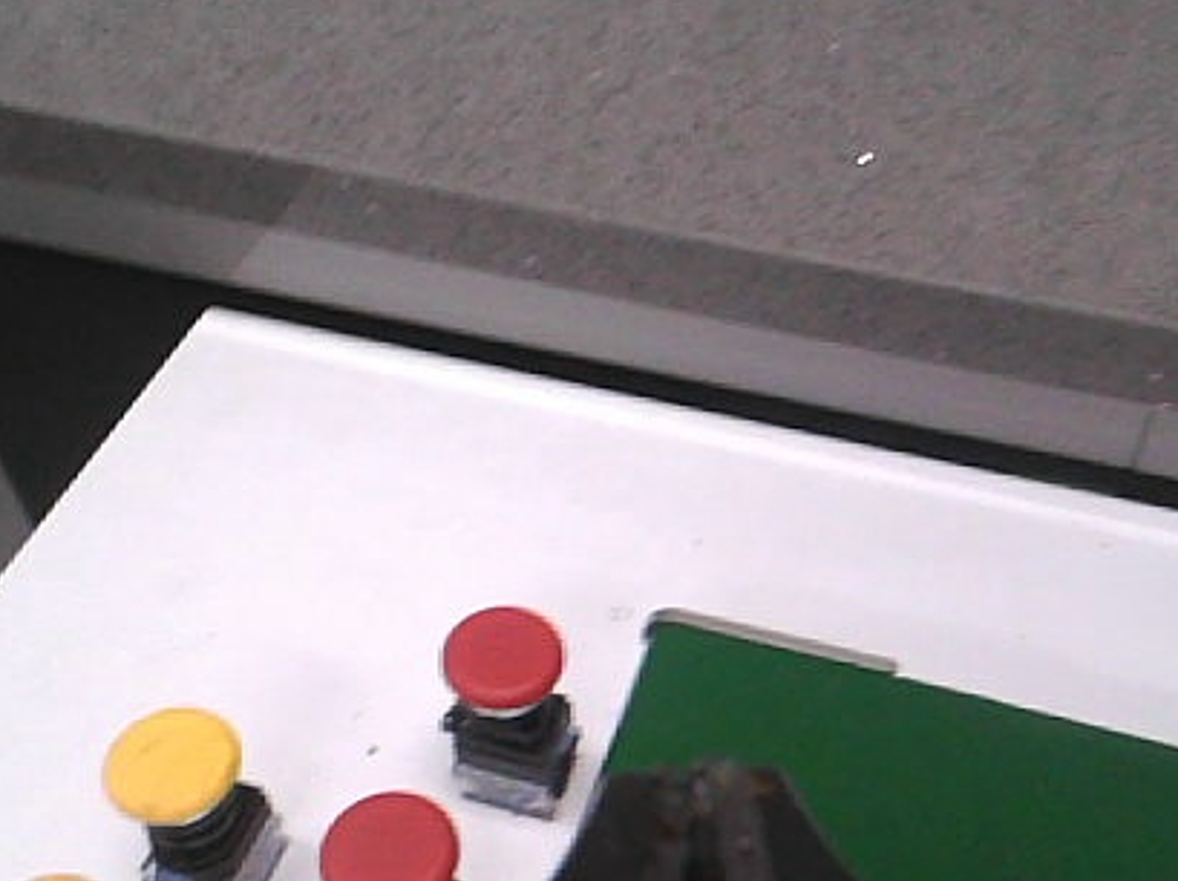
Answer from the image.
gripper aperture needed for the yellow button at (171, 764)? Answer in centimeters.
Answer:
~3.7 cm
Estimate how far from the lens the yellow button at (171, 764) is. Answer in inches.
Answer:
~15.9 in
